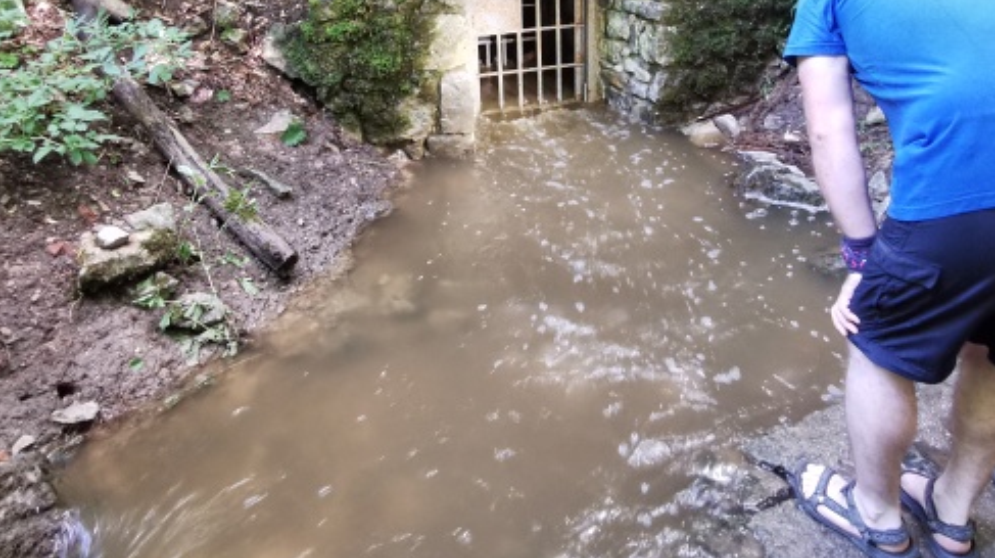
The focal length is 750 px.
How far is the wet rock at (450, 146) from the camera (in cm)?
497.7
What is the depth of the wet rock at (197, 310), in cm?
320.3
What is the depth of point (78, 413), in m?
2.752
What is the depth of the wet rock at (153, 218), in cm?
348.6
